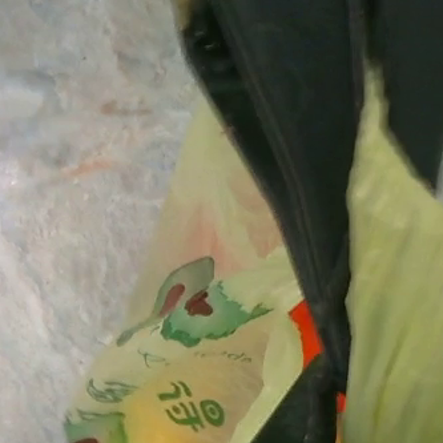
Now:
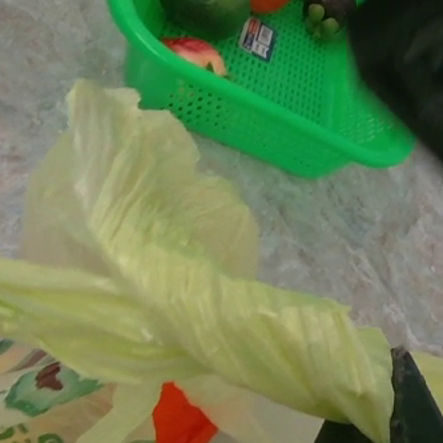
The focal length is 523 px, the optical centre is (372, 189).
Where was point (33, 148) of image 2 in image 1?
[160, 99]
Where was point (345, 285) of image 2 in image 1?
out of view
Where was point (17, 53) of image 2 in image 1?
[136, 2]
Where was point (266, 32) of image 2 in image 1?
out of view
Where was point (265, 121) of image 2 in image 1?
hidden
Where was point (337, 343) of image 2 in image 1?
moved
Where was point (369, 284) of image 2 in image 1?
out of view
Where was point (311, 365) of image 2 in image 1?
moved
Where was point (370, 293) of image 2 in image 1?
out of view
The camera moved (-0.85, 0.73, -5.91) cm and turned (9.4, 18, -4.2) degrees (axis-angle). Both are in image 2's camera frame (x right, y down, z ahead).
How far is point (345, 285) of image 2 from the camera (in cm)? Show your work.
Match in image 1: out of view, so can't triangulate
Depth by eye ≈ 46.2 cm
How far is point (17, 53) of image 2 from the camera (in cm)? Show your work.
Match in image 1: (136, 2)
Lens distortion: too large to triangulate
Depth by eye ≈ 37.3 cm
